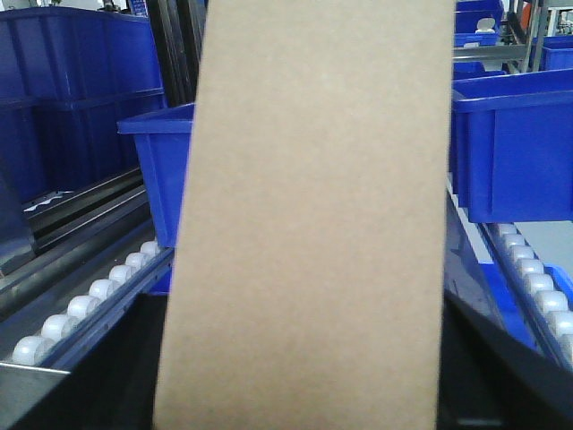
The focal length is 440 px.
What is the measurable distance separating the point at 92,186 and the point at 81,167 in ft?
0.142

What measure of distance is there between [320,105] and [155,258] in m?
0.546

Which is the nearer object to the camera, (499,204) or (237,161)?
(237,161)

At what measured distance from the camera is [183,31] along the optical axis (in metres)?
0.954

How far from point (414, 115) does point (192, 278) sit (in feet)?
0.166

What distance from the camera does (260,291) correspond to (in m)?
0.081

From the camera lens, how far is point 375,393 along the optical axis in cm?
7.8

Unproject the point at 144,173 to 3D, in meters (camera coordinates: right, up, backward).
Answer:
(-0.182, 0.035, -0.575)

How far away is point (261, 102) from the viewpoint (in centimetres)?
8.3

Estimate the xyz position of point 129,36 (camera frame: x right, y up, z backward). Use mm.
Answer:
(-326, 343, -933)

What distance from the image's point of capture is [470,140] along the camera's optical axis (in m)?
0.573

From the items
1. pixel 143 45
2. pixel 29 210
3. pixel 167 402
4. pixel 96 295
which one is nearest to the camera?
pixel 167 402

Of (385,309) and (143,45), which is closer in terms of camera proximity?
(385,309)

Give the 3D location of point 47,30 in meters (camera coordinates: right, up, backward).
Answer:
(-0.401, 0.285, -0.752)

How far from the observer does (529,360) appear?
7.8cm

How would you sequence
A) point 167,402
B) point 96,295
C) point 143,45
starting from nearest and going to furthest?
point 167,402 → point 96,295 → point 143,45

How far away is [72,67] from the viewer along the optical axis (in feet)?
2.584

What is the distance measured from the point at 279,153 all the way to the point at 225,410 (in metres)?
0.047

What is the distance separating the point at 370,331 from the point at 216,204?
0.036m

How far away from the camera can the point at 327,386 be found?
0.261 feet

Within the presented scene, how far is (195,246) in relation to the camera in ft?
0.271

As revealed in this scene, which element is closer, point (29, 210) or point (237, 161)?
point (237, 161)

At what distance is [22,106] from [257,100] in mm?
822
